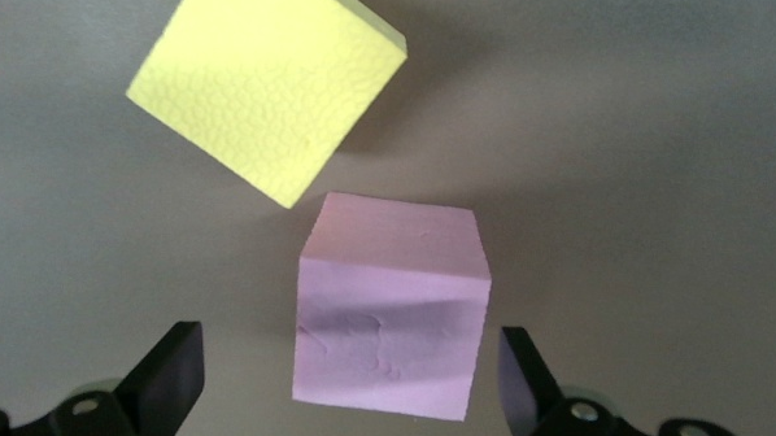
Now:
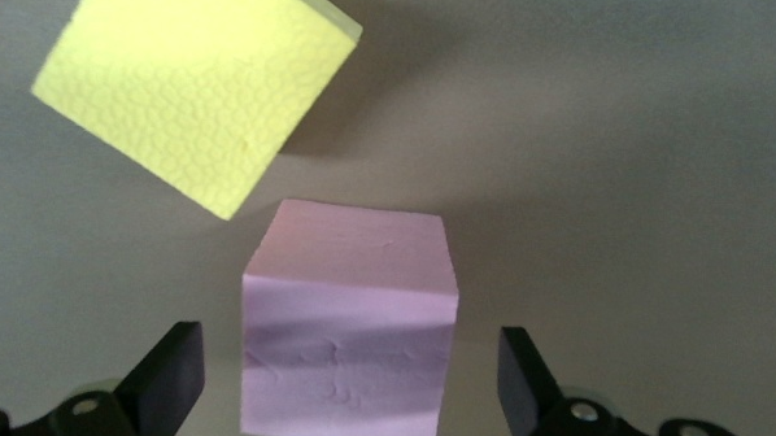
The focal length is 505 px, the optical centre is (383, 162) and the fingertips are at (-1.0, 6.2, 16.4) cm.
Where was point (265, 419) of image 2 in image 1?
[314, 388]
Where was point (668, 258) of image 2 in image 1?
[686, 254]
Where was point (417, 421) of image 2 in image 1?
[450, 393]
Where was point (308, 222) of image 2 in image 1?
[352, 213]
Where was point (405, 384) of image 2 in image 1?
[441, 360]
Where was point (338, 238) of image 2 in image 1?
[380, 228]
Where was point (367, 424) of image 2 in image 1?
[406, 395]
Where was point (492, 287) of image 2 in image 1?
[520, 275]
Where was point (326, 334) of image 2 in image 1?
[372, 312]
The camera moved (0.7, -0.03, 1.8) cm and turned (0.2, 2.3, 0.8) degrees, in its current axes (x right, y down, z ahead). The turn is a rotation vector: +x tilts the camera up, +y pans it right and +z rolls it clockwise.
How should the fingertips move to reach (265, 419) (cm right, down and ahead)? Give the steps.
Same point in image 1: (314, 388)
Lens distortion: small
Corrected for the turn = (314, 388) rotated by (-0.2, -2.3, -0.8) degrees = (296, 393)
Disparity in x = 296 - 265 = 31 px
Pixels from centre = 296 - 383 = -87 px
Depth = (focal length * move right - pixels from centre * move ahead) / disparity = (505 * 0.7 - (-87) * 1.8) / 31 = (353.5 - (-156.6)) / 31 = 510.1 / 31 = 16.5 cm
Right of the camera = (x - centre x) * depth / focal length = (265 - 383) * 16.5 / 505 = -3.9 cm
Down from the camera = (y - centre y) * depth / focal length = (419 - 162) * 16.5 / 505 = 8.4 cm
Offset = (right, down, depth) - fingertips = (-3.9, 8.4, 16.5) - (-1.0, 6.2, 16.4) = (-2.9, 2.2, 0.1) cm
Between the fingers? no
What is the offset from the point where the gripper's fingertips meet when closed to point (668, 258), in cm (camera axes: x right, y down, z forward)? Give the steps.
Same point in image 1: (686, 254)
Lens distortion: small
Corrected for the turn = (686, 254) rotated by (-0.2, -2.3, -0.8) degrees = (660, 250)
Disparity in x = 660 - 668 = -8 px, too small to triangulate
Depth by eye: about 20.6 cm
Right of the camera: about 11.8 cm
Down from the camera: about 4.0 cm
Offset = (right, down, depth) - fingertips = (11.8, 4.0, 20.6) - (-1.0, 6.2, 16.4) = (12.8, -2.2, 4.2) cm
Between the fingers? no
